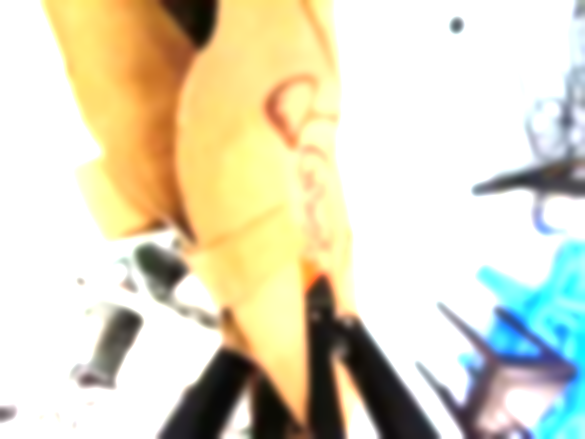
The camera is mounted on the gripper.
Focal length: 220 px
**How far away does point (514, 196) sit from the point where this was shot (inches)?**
approx. 43.0 in

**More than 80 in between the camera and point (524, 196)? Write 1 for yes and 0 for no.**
0

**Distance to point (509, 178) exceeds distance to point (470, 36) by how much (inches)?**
approx. 6.3 in

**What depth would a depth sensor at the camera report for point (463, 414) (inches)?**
approx. 38.0 in

